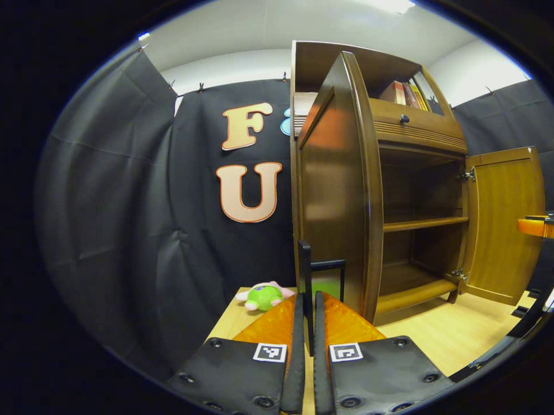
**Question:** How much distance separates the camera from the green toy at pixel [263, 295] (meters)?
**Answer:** around 0.568 m

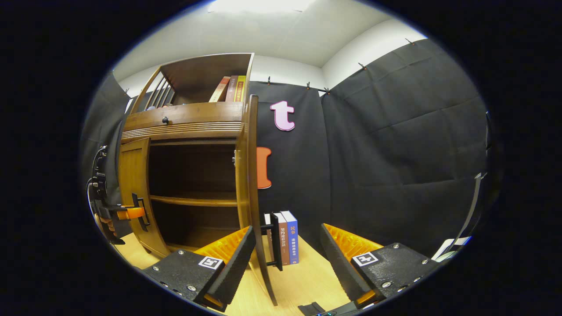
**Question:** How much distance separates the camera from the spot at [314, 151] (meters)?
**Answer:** around 1.122 m

